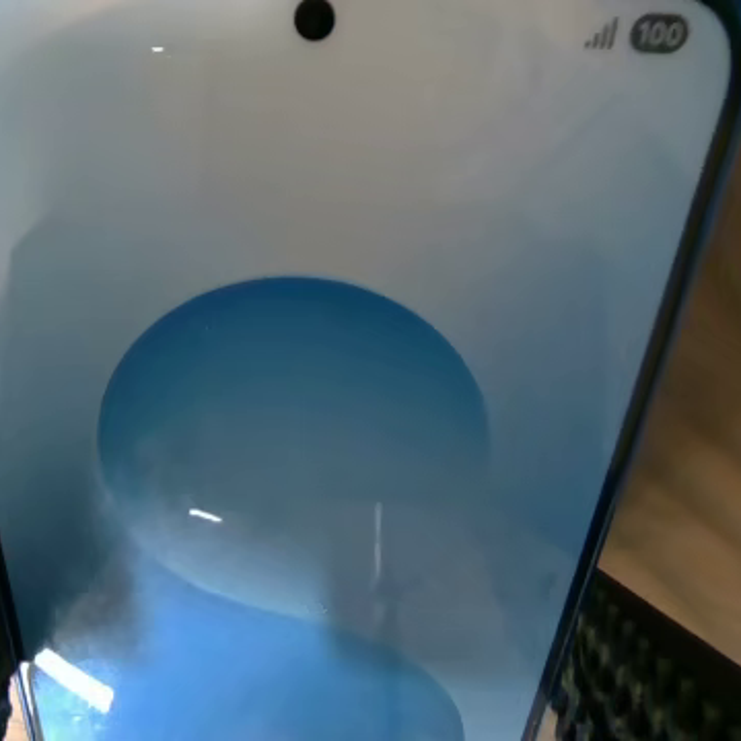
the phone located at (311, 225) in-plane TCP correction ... 0.3 cm to the right and 5.7 cm up
